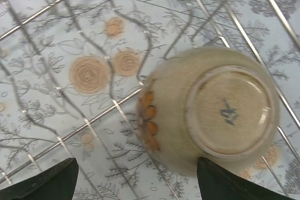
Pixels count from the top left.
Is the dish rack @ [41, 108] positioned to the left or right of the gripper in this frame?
left

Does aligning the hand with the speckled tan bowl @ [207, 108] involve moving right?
yes

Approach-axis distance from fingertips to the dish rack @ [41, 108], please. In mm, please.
85 mm

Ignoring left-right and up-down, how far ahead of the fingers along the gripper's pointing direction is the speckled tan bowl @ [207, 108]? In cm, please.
2.0 cm

